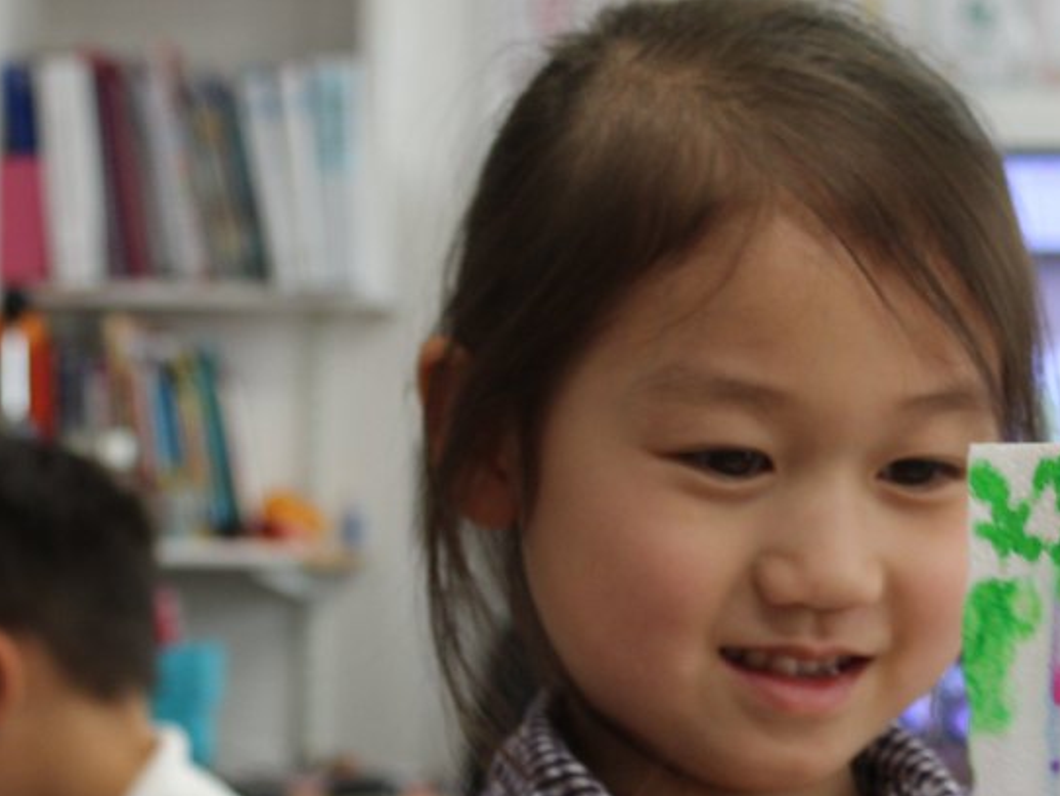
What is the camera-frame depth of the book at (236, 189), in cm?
375.0
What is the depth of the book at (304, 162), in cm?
372.5
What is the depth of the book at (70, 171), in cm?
373.6
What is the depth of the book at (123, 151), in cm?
375.2
